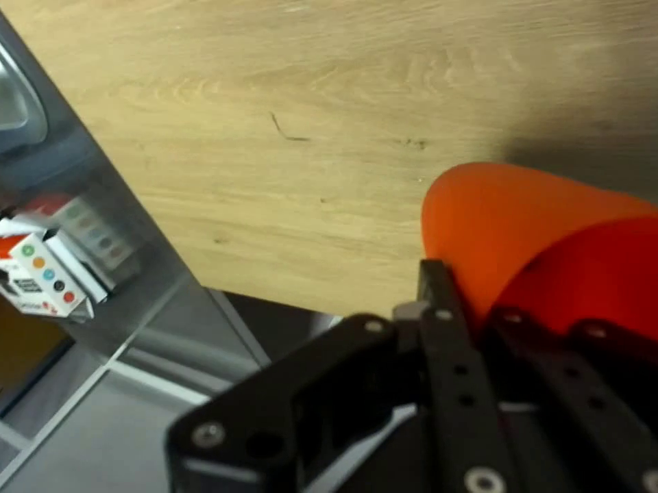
Distance from camera: which is greater, the point at column 63, row 126 or the cup near column 501, row 211?
=> the point at column 63, row 126
What's the z-distance of the point at column 52, row 449 from the camera in m? Roughly is fine.
=> 1.08 meters
Camera-to-point at column 237, row 29 range in m? Roughly is fine.
=> 0.38 meters
depth of the point at column 81, row 414
Report lengths in m. Roughly is fine.
=> 1.12 meters
Find the depth of the point at column 107, row 426. Report lengths in m. Roughly is fine.
=> 1.07 meters
The point at column 21, row 221 is how far from the camera in m? Roughly is fine.
=> 0.89 meters
Need depth of the point at column 297, row 159 from the camera. Report lengths in m. Roughly is fine.
=> 0.45 meters
